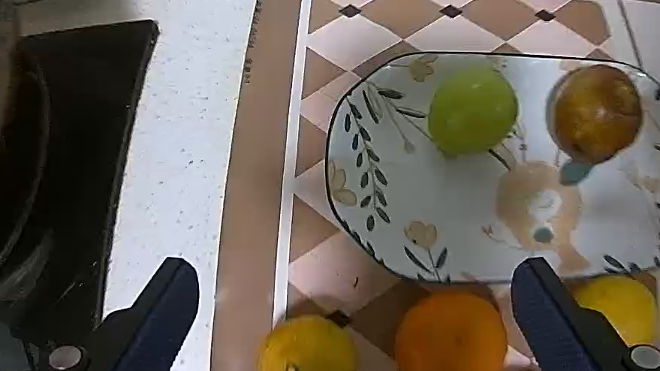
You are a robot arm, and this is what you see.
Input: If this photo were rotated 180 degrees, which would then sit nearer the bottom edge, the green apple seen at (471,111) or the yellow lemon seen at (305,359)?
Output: The green apple.
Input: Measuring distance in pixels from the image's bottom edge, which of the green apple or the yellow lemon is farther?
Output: The green apple.
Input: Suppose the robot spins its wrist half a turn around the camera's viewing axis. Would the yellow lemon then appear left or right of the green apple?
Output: Right.
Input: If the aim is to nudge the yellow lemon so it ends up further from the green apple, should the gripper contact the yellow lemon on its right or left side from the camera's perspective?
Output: Right.
